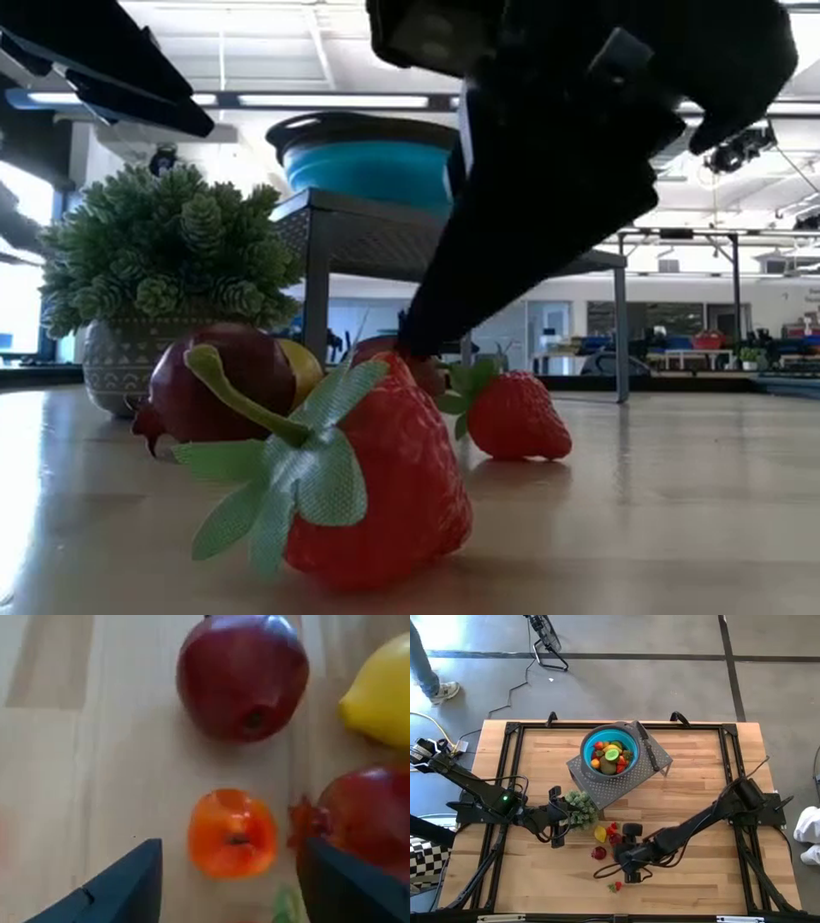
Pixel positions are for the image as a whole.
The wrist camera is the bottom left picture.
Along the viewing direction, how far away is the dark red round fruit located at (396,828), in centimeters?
I'd estimate 10.8 cm.
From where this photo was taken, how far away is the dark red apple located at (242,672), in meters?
0.123 m, roughly.
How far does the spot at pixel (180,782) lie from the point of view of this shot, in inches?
Maybe 5.9 in.
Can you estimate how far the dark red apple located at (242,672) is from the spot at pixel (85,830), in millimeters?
I get 79 mm.
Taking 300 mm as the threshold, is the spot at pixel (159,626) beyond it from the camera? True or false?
False
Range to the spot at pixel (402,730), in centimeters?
Its depth is about 13.7 cm.
